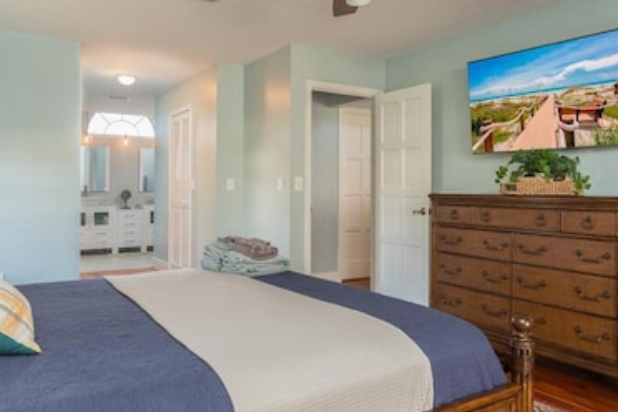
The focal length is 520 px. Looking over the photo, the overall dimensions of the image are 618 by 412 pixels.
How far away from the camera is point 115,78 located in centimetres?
646

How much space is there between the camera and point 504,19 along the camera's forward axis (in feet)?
12.5

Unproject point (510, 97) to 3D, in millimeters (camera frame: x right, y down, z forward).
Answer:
(1469, -790, 3634)

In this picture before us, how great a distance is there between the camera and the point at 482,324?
3.41 metres

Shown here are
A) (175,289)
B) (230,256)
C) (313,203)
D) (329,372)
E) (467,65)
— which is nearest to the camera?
(329,372)

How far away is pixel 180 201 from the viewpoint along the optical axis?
6.78 m

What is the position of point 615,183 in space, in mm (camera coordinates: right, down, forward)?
(1971, -144, 3181)

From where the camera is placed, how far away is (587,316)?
9.20 ft

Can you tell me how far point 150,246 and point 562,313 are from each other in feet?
24.8

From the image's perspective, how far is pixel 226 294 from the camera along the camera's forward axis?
2311 millimetres

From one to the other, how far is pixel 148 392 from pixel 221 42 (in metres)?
3.90

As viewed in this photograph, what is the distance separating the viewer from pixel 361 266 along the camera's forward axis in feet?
20.9

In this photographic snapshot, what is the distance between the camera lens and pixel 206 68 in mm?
5828

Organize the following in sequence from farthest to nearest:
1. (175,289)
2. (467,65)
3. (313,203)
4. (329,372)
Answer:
(313,203) → (467,65) → (175,289) → (329,372)

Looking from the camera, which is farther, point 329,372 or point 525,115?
point 525,115

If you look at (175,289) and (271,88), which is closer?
(175,289)

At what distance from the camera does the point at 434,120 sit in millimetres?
4532

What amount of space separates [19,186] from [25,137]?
43 centimetres

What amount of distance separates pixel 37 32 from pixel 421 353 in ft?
14.2

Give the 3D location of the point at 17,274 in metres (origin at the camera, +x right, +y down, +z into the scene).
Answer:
(-2.43, 0.57, 4.61)

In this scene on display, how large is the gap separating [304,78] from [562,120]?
2.28 meters

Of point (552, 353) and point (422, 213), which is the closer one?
point (552, 353)

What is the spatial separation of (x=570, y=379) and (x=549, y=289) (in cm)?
56
